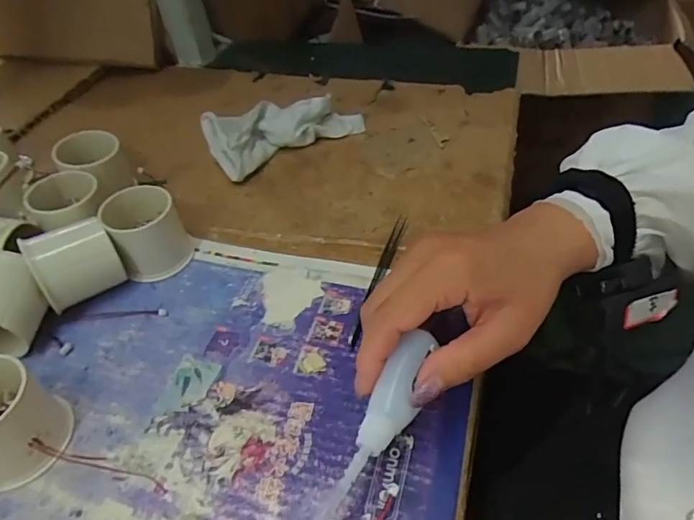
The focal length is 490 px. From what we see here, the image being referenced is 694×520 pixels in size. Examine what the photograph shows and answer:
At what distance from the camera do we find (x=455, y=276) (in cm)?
23.6

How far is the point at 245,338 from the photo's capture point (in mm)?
322

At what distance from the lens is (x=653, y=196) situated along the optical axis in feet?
0.96

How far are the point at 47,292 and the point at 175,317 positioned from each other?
80 mm

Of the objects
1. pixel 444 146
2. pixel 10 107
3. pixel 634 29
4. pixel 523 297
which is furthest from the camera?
pixel 634 29

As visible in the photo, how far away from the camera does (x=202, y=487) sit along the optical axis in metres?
0.26

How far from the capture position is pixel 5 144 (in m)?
0.42

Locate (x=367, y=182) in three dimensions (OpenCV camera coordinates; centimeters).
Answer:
(1.8, -6.9, 43.5)

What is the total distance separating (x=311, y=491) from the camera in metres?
0.25

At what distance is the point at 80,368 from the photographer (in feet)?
1.02

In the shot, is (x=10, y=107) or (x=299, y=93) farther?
(x=10, y=107)

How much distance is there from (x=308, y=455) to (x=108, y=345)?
0.517ft

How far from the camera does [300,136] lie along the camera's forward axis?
47.9 centimetres

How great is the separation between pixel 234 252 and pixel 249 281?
0.04 metres

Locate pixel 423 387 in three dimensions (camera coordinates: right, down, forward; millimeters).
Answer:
(37, 63, 239)

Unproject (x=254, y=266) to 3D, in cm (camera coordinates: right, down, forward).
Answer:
(-7.0, 0.5, 37.2)

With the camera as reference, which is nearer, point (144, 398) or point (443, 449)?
point (443, 449)

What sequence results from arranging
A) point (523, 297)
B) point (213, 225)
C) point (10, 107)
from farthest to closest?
point (10, 107)
point (213, 225)
point (523, 297)

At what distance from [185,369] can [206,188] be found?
19.0 centimetres

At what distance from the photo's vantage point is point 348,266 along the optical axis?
0.36m

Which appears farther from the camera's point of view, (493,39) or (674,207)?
(493,39)

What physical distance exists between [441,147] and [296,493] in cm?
33.4

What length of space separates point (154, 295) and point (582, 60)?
45.67 inches
